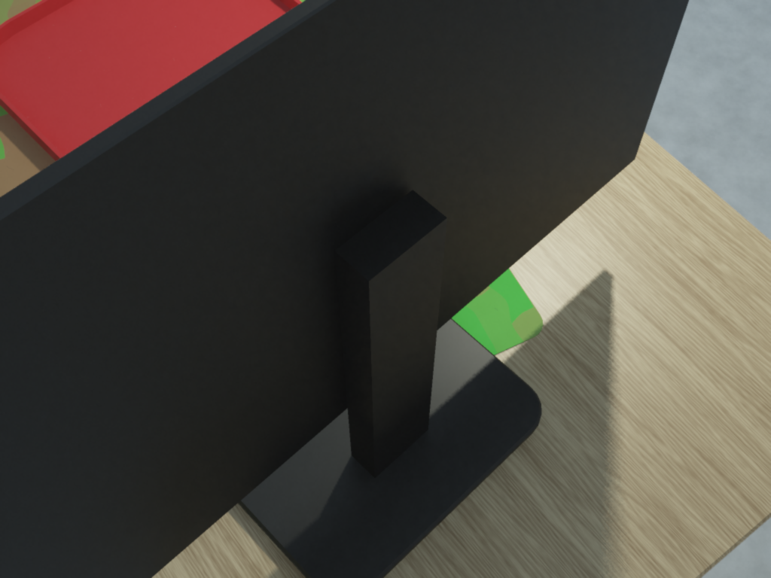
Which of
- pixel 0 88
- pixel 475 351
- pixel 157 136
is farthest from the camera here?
pixel 0 88

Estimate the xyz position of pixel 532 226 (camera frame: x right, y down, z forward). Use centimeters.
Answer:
(10.4, -4.4, 68.8)

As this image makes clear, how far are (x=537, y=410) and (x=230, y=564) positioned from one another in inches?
9.90

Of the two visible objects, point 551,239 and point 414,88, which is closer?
point 414,88

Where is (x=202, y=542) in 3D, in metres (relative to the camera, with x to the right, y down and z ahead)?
(-0.130, 0.180, 0.694)

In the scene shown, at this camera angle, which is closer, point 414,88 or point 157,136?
point 157,136

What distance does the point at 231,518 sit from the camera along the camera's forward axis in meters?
0.703

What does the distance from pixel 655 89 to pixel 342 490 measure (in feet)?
1.190

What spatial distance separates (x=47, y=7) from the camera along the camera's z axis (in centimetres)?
96.1

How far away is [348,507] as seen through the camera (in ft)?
2.283

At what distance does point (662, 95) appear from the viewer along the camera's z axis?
6.356 feet

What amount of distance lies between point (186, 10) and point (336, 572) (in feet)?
1.911

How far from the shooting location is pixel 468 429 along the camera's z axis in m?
0.727

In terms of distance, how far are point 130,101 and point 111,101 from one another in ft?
0.059

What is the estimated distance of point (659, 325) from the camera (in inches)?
30.96

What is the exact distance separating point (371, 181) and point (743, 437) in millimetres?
417

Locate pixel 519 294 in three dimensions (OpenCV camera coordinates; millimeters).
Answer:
(110, 5, 800)

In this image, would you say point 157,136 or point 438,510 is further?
point 438,510

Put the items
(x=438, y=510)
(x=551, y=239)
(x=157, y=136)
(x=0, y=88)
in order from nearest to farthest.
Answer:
(x=157, y=136) < (x=438, y=510) < (x=551, y=239) < (x=0, y=88)

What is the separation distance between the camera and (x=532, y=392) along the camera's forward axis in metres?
0.743

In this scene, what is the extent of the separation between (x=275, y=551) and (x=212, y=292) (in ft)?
1.046

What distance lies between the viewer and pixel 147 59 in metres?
0.935

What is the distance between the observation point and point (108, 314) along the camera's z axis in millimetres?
384
